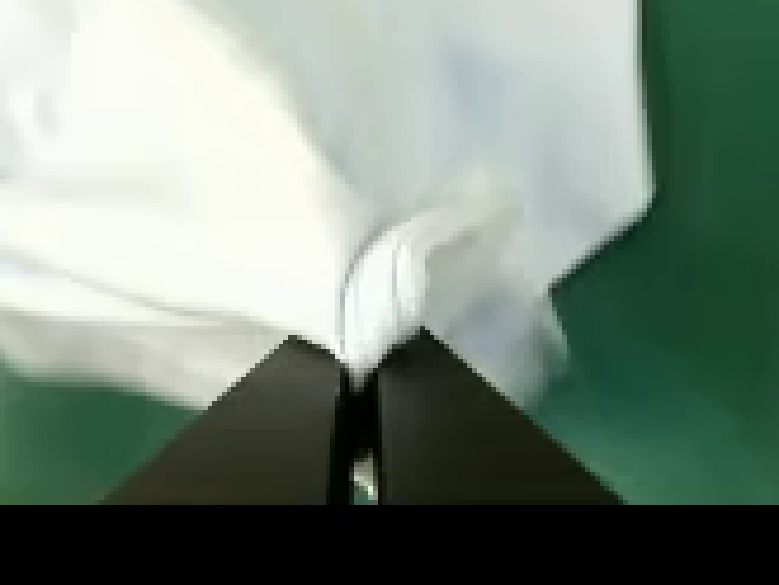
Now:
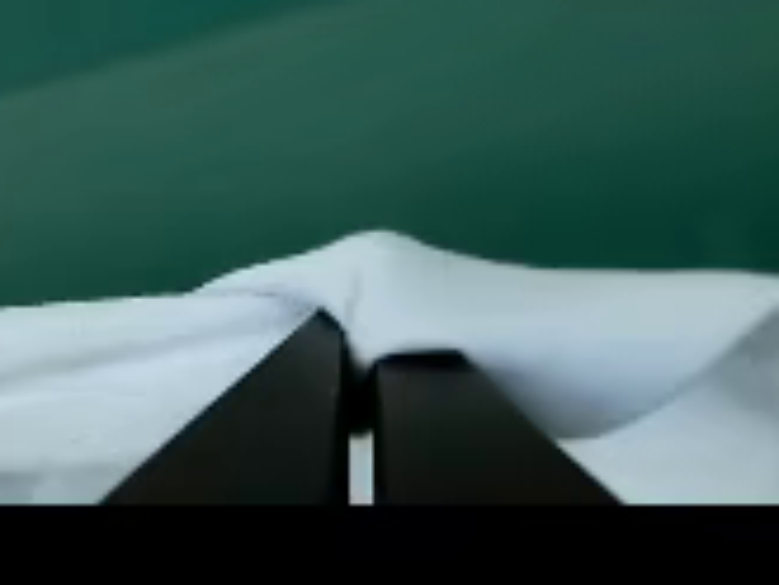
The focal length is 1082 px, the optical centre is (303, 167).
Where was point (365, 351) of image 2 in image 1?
moved
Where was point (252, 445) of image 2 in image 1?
on the gripper
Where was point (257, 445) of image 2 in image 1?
on the gripper
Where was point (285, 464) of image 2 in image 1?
on the gripper
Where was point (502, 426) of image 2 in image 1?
on the gripper
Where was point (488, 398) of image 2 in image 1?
on the gripper
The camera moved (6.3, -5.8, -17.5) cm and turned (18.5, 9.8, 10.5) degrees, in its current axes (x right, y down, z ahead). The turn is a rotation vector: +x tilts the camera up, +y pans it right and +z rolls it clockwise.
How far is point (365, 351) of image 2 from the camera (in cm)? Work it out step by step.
Match in image 1: it moved, so can't triangulate
Depth by eye ~ 14.8 cm
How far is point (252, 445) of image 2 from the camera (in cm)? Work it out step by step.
Match in image 1: it moves with the camera, so can't triangulate
Depth by eye ~ 11.5 cm
